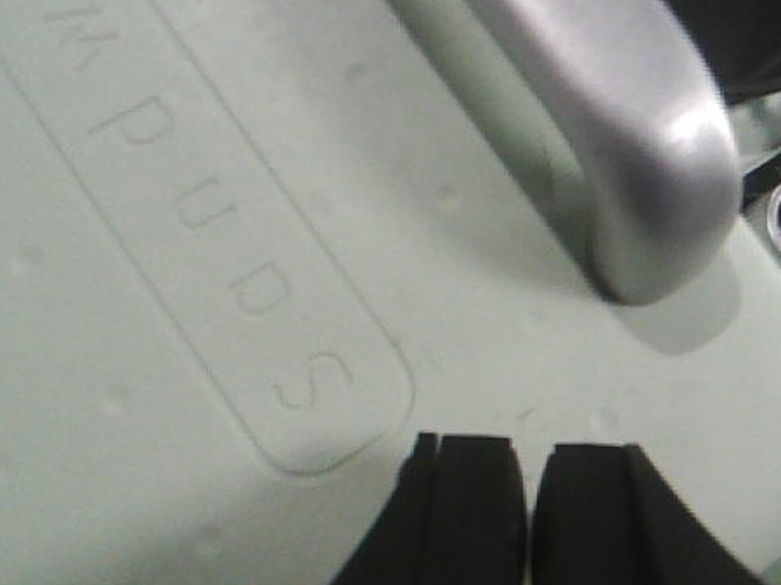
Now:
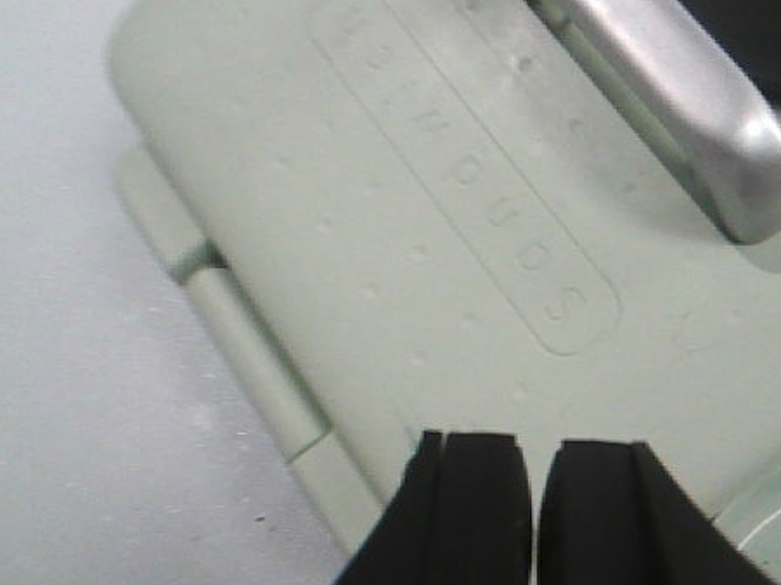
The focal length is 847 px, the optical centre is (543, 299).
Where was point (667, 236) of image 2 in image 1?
[502, 279]
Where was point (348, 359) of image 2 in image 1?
out of view
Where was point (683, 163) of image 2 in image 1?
[537, 164]
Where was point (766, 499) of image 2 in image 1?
out of view
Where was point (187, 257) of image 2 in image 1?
out of view
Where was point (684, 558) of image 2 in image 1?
on the gripper
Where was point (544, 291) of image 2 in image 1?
[279, 357]
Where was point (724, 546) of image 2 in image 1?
on the gripper
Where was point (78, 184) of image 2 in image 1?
out of view
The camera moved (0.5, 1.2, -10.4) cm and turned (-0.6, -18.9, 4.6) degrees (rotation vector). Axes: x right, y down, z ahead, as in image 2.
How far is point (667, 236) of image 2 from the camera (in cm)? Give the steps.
Same point in image 1: (502, 279)
Lens distortion: small
With the camera's turn undone = (502, 279) rotated by (0.6, 18.9, -4.6) degrees = (786, 261)
Disparity in x = 786 - 667 = 119 px
Pixels from centre = 786 - 543 = 243 px
Depth = (focal length × move right - pixels from centre × move ahead) / disparity = (847 × 0.5 - 243 × (-10.4)) / 119 = (423.5 - (-2527.2)) / 119 = 2950.7 / 119 = 24.8 cm
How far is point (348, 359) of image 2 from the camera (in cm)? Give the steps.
Same point in image 1: out of view, so can't triangulate
Depth ≈ 25.9 cm
